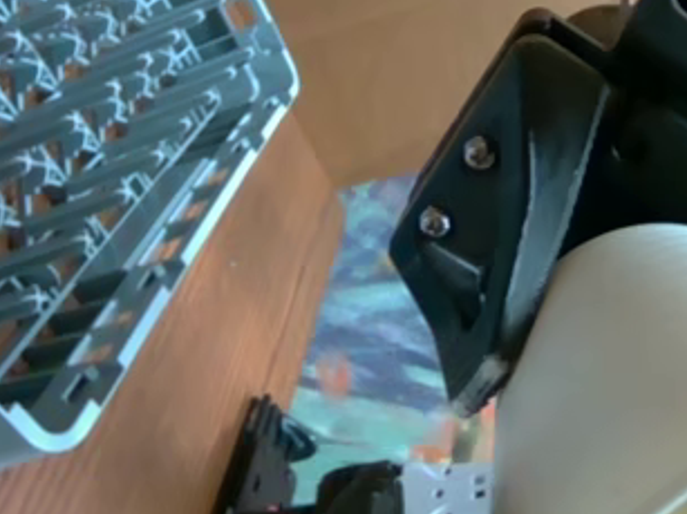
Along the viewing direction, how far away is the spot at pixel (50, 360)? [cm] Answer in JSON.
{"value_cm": 45.3}
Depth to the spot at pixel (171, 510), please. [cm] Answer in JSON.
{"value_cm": 57.5}
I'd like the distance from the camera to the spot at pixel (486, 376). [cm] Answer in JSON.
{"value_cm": 11.9}
